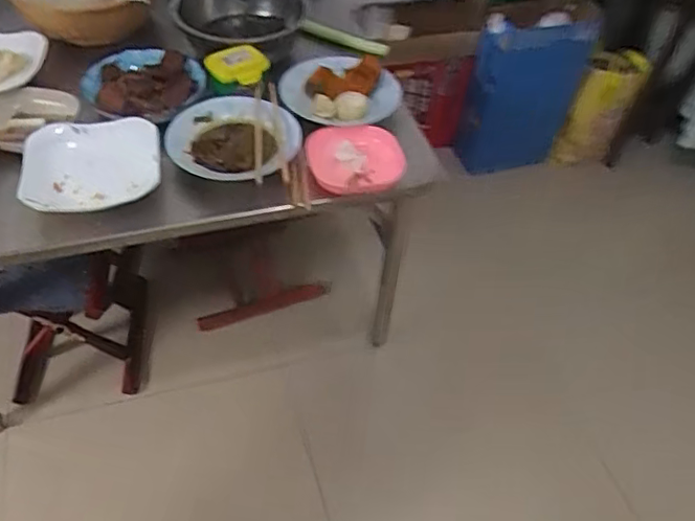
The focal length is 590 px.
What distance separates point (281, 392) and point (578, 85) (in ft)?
3.784

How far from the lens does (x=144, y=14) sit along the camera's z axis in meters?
1.129

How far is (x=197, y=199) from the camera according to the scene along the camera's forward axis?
34.80 inches

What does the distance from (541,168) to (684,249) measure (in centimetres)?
49.2

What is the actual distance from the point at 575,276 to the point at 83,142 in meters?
1.680

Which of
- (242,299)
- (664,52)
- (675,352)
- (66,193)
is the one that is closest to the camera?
(66,193)

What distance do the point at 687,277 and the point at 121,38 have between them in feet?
5.539

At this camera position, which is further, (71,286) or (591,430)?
(591,430)

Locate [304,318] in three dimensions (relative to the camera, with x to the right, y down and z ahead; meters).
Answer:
(-0.110, 0.147, 1.485)

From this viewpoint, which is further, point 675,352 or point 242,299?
point 675,352

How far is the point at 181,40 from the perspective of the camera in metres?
1.105

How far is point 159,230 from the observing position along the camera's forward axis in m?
0.859

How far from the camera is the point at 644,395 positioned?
1.858 meters

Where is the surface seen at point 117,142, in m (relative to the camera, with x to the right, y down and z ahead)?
(-0.354, -0.180, 0.924)

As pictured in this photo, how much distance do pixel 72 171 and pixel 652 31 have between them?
1.448 metres

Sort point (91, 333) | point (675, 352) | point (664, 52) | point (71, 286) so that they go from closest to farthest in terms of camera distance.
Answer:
point (71, 286)
point (91, 333)
point (664, 52)
point (675, 352)

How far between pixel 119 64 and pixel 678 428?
175.8cm

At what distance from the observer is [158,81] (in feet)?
3.503

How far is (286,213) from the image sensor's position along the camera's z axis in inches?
35.48

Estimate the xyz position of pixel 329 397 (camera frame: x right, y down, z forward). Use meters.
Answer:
(-0.046, 0.335, 1.433)

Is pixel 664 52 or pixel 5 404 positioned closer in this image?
pixel 5 404

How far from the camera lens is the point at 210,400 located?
1413mm

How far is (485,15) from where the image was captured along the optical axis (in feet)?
5.328
